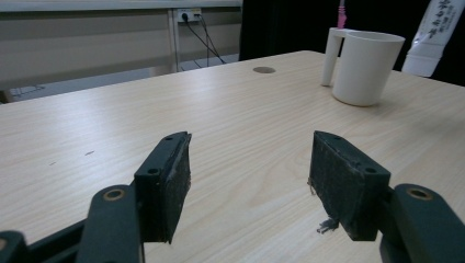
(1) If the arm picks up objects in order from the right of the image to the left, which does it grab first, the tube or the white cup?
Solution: the tube
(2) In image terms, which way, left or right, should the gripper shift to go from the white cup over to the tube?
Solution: right
